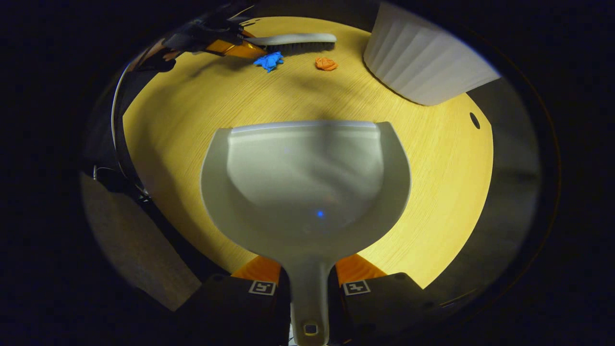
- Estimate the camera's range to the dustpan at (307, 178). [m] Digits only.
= 0.175
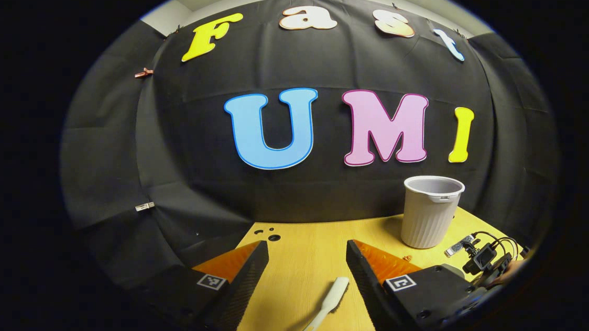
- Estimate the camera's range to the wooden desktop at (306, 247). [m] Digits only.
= 0.546
